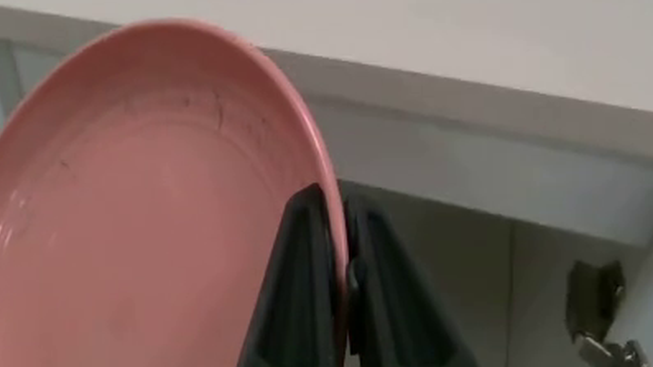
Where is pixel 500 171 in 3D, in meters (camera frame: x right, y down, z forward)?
(0.072, -0.004, 0.227)

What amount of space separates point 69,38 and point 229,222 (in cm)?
15.0

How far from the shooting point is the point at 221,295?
0.15 metres

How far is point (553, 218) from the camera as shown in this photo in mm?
234

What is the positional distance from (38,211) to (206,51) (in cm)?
8.9

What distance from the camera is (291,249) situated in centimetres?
9.9

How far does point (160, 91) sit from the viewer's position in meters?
0.16

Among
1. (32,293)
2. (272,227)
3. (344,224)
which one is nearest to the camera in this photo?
(344,224)

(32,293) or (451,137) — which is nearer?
(32,293)

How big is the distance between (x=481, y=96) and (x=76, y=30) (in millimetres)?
178

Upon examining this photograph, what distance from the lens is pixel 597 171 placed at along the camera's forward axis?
0.701 ft

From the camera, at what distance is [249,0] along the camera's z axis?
11.56 inches

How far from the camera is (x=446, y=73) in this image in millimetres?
208

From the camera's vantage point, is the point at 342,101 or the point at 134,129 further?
the point at 342,101

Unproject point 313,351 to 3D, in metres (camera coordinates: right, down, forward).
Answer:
(-0.002, 0.026, 0.080)

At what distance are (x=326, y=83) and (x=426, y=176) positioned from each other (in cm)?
6.3

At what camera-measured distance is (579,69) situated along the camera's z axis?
227 millimetres

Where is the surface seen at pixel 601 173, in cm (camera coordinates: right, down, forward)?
(10.6, -0.3, 21.4)

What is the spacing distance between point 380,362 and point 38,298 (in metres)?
0.15

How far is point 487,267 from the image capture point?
678 mm

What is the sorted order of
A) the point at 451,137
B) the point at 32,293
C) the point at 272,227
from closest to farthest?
the point at 272,227 → the point at 32,293 → the point at 451,137

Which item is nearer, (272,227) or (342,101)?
(272,227)

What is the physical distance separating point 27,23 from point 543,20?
10.52 inches
